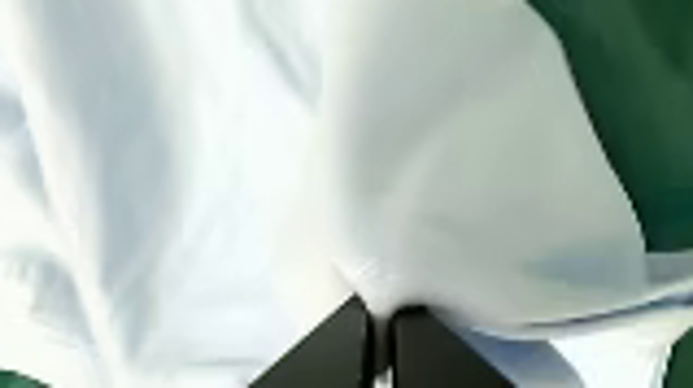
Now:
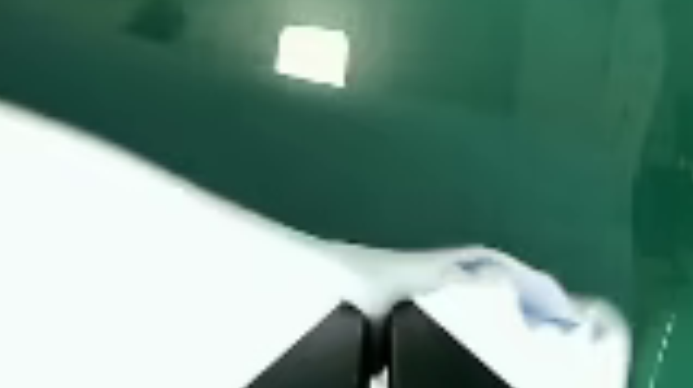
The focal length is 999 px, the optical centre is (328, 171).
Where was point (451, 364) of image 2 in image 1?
on the gripper
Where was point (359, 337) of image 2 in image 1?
on the gripper
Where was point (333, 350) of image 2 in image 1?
on the gripper
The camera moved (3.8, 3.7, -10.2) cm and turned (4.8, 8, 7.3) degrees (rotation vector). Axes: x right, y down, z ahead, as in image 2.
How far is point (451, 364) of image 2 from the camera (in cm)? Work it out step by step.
Match in image 1: it moves with the camera, so can't triangulate
Estimated depth ≈ 13.3 cm
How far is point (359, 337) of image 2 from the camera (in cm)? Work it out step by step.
Match in image 1: it moves with the camera, so can't triangulate
Estimated depth ≈ 14.4 cm
